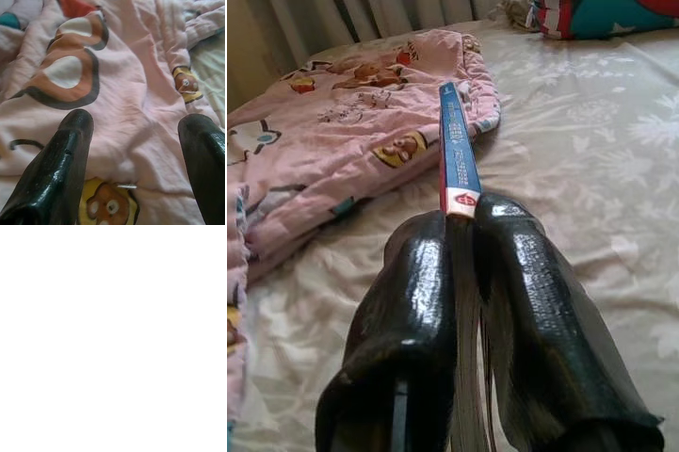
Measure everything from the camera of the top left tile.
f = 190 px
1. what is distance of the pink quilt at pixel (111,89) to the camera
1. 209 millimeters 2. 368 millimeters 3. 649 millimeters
1
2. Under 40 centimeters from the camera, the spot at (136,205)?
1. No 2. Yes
2
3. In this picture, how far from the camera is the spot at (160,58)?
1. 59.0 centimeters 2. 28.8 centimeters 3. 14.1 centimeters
2
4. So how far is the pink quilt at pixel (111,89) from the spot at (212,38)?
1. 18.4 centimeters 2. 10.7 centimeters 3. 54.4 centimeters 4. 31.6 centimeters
4
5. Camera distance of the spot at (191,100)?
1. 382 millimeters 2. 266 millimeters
2
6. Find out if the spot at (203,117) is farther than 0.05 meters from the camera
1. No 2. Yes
2
